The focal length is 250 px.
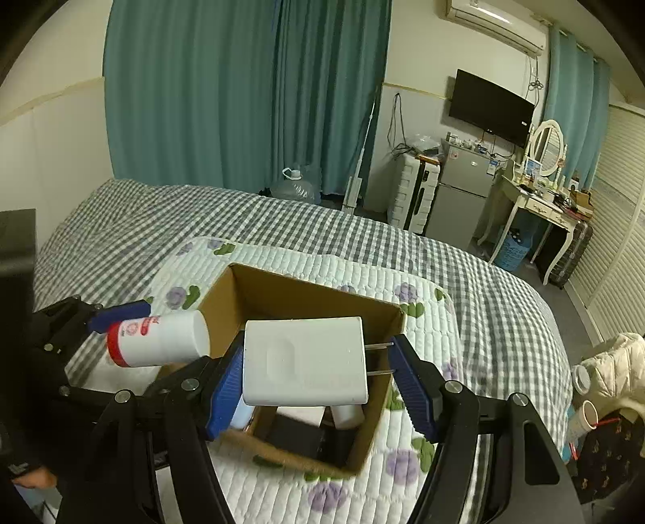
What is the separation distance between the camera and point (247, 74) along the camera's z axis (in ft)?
4.408

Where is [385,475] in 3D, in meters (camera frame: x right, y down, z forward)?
(0.075, 0.242, 0.213)

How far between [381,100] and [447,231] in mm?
1204

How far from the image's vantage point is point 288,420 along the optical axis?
0.240 meters

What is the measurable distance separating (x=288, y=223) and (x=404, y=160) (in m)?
1.374

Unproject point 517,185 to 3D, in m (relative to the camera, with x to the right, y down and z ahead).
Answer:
(1.497, -0.655, 1.391)

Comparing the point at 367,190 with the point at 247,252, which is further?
the point at 367,190

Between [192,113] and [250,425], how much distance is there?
1.479 metres

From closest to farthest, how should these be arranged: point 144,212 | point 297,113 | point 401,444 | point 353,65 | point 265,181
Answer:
point 401,444, point 144,212, point 353,65, point 297,113, point 265,181

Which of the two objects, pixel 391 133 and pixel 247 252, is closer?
pixel 247 252

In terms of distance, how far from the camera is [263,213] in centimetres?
57.0

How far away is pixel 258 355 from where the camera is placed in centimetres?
9.9

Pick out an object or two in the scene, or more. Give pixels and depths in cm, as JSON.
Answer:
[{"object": "charger", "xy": [304, 361], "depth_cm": 9.7}, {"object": "cardboard box", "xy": [306, 298], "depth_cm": 30.6}]

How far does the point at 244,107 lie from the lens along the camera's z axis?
1491mm

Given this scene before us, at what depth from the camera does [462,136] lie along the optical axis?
1593 millimetres

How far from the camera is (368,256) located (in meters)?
0.482

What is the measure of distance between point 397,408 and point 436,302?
213mm

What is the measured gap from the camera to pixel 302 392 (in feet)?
0.297
